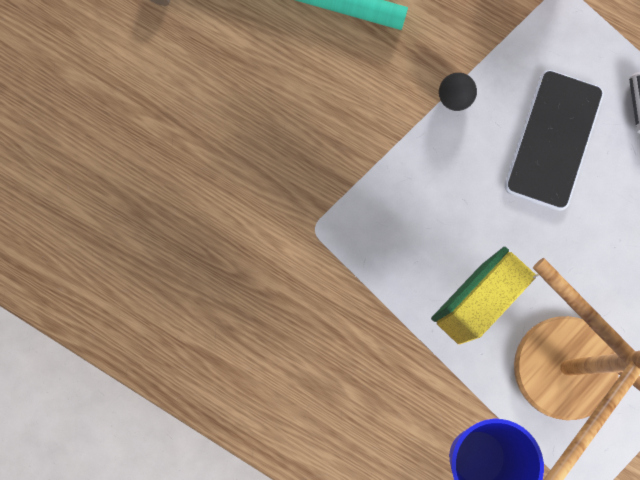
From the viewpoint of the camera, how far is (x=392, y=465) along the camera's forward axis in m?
0.887

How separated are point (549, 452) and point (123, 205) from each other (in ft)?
1.648

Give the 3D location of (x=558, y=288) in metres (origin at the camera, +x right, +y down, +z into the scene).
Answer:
(0.185, 0.038, 0.690)

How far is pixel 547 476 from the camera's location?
624 millimetres

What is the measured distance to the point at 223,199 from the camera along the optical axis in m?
0.933

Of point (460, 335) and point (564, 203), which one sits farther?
point (564, 203)

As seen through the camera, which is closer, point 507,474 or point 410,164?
point 507,474

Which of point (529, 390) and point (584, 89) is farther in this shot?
point (584, 89)

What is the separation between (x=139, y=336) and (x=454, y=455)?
39.1 cm

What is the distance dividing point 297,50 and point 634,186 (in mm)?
385

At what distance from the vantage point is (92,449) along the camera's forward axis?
177.0cm

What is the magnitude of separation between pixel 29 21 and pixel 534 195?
1.878ft

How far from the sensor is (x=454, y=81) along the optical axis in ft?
2.996

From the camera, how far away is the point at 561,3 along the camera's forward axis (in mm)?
968

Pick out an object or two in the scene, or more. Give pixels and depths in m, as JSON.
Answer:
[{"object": "cup", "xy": [496, 453], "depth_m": 0.724}, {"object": "sponge", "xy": [484, 297], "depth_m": 0.730}]

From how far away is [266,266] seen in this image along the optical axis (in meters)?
0.921

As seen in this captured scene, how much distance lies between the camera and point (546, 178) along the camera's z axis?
0.927 meters

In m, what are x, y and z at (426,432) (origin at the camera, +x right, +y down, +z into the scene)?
(0.107, 0.193, 0.893)
